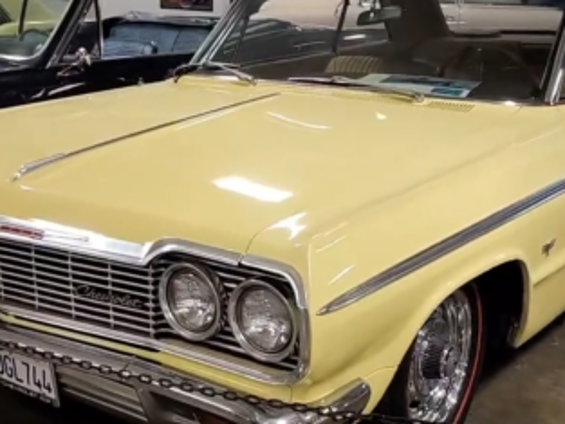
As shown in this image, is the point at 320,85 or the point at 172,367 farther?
the point at 320,85

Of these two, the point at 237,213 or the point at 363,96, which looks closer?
the point at 237,213

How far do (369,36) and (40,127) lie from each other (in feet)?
4.64

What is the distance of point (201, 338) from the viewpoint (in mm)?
2360

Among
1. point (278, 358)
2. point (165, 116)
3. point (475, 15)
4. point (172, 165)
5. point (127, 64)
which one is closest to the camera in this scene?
point (278, 358)

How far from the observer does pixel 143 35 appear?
7478 millimetres

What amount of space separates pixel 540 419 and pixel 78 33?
326cm

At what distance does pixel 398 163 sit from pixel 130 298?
2.84 ft

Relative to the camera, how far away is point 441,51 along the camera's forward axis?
383 cm

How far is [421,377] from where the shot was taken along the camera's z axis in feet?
9.72

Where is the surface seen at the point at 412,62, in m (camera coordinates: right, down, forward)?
(0.49, -0.57, 3.81)

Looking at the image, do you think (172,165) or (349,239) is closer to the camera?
(349,239)

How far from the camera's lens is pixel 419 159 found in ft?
9.36

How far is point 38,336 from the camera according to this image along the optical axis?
2.60 m

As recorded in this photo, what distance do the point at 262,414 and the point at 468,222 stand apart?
2.71ft

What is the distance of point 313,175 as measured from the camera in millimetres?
2677

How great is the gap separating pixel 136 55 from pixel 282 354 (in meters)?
4.04

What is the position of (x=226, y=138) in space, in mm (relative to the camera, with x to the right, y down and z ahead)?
(-176, -230, 3074)

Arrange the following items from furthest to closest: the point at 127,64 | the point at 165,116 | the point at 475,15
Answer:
1. the point at 127,64
2. the point at 475,15
3. the point at 165,116

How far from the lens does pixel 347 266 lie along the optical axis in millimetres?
2266

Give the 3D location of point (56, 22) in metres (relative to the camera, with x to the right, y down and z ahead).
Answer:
(-1.23, -1.03, 5.33)

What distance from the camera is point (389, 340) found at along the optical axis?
244 centimetres

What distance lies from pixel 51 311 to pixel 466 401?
137 cm
